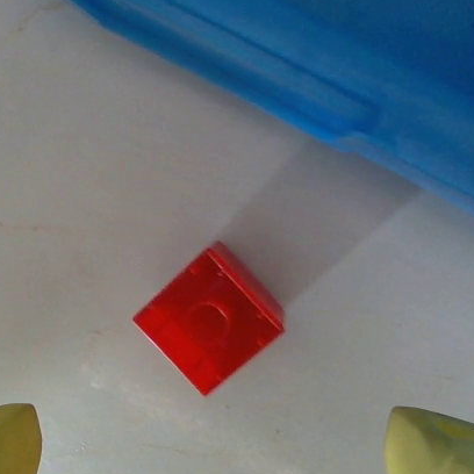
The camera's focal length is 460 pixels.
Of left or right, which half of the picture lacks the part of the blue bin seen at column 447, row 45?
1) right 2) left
2) left
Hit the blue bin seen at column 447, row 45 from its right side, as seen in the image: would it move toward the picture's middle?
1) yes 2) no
1) yes
